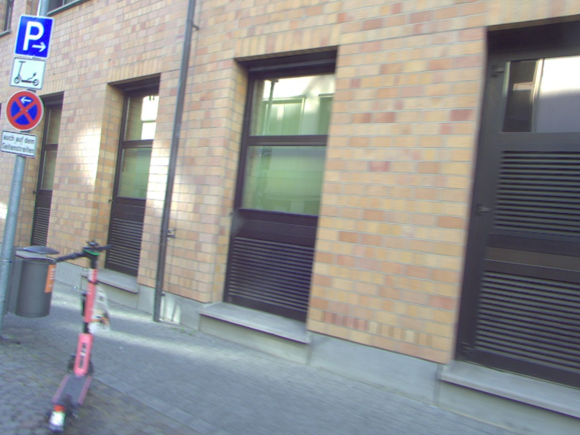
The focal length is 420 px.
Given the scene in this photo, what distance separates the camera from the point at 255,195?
19.1 ft

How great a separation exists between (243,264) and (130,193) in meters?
3.25

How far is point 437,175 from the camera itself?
4161 millimetres

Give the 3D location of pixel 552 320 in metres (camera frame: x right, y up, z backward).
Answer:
(2.43, -0.92, -3.91)

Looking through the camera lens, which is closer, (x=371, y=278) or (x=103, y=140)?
(x=371, y=278)

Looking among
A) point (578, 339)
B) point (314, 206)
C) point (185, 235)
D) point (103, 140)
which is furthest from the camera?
point (103, 140)

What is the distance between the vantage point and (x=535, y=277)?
158 inches

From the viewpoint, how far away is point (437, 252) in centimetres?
408

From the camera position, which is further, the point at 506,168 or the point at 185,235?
the point at 185,235

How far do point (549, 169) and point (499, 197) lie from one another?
0.48 meters

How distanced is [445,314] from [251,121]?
3454 millimetres

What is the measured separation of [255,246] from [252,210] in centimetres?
46

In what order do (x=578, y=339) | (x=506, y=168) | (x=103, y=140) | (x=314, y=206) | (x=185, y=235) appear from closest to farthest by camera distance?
(x=578, y=339)
(x=506, y=168)
(x=314, y=206)
(x=185, y=235)
(x=103, y=140)

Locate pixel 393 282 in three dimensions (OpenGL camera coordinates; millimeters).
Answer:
(1050, -637, -4260)

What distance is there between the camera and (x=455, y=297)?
399 cm

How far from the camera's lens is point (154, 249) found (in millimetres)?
6075

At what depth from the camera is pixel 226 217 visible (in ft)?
18.5

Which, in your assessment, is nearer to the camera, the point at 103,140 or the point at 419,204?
the point at 419,204

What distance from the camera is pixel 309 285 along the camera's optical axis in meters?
5.09

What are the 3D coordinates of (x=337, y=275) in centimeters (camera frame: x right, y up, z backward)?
(52, -61, -457)

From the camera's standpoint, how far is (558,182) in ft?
13.0

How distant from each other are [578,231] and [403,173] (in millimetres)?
1640

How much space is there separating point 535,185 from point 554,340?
4.61 ft
